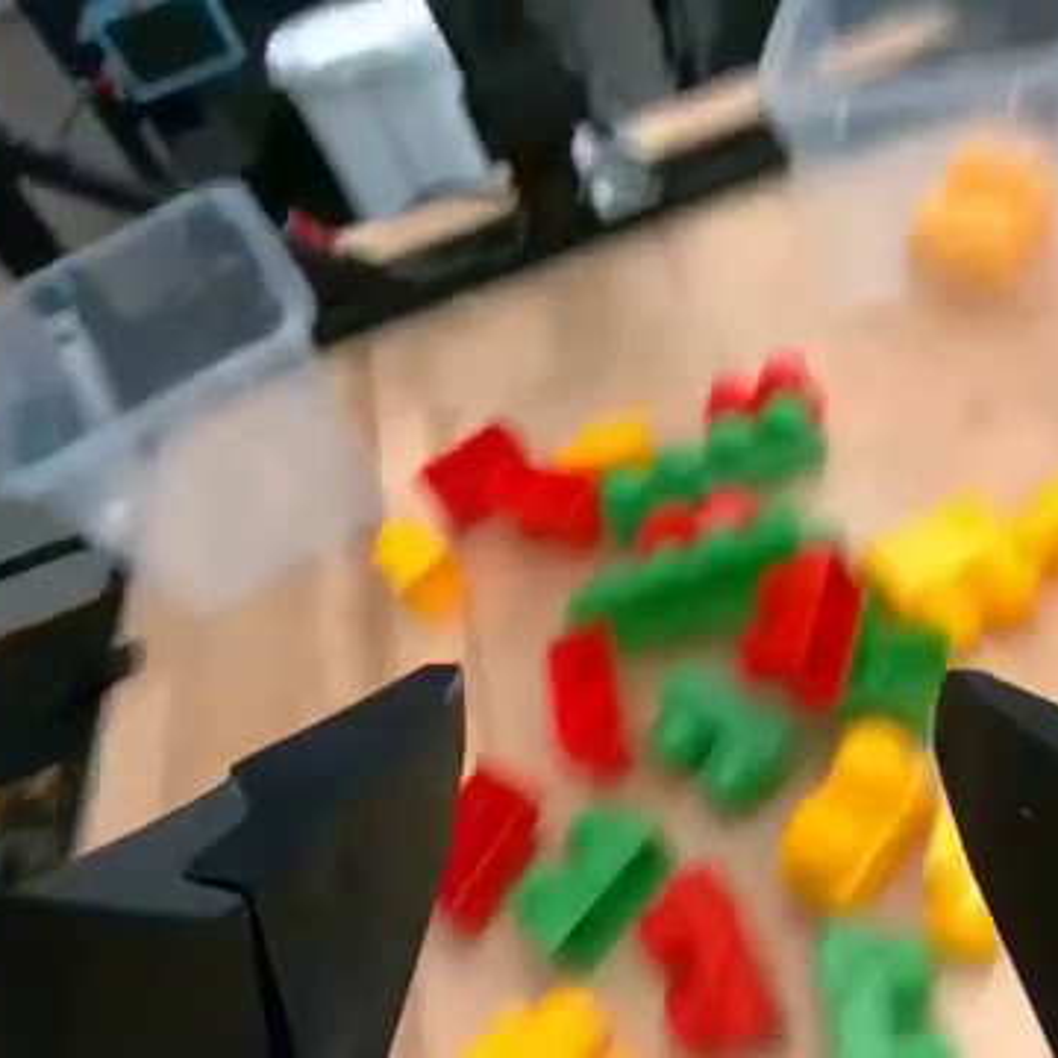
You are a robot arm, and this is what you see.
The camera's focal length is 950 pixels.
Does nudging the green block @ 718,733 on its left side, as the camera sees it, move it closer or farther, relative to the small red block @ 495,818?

farther

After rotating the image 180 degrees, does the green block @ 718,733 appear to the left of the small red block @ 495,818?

yes

